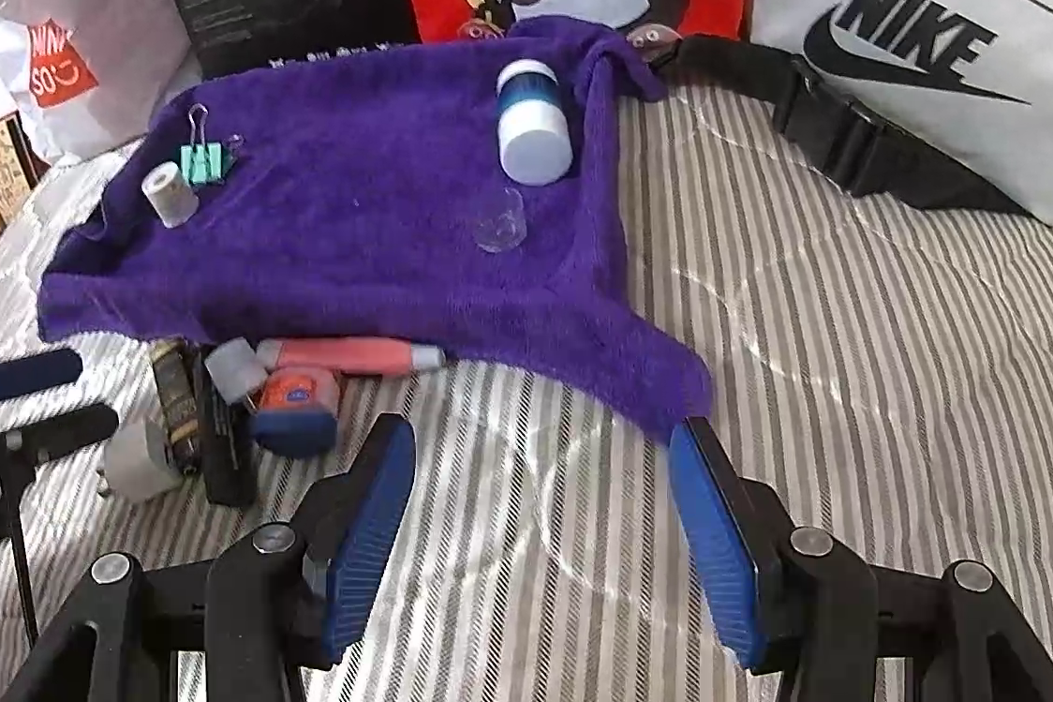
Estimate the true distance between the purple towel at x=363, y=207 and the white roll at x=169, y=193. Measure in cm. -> About 13.8 cm, straight-line.
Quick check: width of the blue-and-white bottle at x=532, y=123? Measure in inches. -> 1.4 in, roughly.
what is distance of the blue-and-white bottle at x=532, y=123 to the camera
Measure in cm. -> Looks like 27.3 cm.
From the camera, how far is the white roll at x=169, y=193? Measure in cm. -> About 30.4 cm from the camera.
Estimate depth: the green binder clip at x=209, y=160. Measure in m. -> Depth: 0.338 m.
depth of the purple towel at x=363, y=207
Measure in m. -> That's 0.302 m.
